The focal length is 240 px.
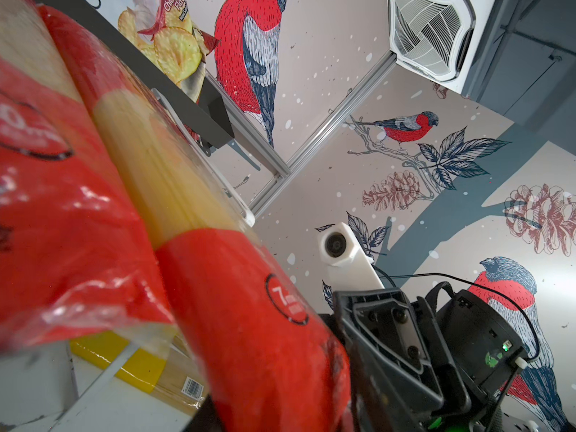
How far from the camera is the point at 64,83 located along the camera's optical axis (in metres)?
0.09

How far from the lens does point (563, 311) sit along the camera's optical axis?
0.52 m

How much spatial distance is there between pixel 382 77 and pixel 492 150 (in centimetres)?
40.7

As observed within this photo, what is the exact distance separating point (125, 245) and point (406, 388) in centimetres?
14.2

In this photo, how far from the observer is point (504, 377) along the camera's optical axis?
0.21 m

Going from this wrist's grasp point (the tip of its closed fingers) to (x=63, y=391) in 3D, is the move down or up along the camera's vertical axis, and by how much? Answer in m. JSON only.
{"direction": "down", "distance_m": 0.079}

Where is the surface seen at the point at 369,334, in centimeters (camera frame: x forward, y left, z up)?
(12.5, -4.2, -5.7)

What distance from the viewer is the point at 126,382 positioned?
0.41 meters

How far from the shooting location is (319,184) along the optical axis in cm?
82.2

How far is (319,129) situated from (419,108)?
1.058 feet

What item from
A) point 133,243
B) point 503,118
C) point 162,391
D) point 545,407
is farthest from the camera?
point 503,118

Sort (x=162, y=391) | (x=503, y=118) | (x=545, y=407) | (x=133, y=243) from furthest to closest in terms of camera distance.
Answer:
1. (x=503, y=118)
2. (x=545, y=407)
3. (x=162, y=391)
4. (x=133, y=243)

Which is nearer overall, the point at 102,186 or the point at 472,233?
the point at 102,186

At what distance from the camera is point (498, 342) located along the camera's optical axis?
196 mm

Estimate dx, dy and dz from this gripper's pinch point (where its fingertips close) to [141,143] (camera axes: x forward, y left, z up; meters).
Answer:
(0.001, 0.060, 0.075)

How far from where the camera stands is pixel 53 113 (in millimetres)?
72

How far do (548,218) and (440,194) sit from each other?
0.771ft

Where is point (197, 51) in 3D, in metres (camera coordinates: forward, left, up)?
(0.355, 0.131, 0.223)

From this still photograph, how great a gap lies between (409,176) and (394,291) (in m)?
0.63

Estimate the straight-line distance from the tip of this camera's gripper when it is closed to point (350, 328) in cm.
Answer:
3.5

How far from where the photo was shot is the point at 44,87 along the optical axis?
77 millimetres

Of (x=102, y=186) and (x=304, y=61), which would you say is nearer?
(x=102, y=186)

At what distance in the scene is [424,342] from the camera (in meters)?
0.16

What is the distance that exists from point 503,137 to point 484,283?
0.37 m

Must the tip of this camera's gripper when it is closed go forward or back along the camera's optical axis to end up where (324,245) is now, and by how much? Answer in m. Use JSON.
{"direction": "forward", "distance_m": 0.131}

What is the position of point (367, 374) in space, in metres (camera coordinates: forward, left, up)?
(0.073, -0.024, -0.045)

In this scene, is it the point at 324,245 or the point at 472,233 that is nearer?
the point at 324,245
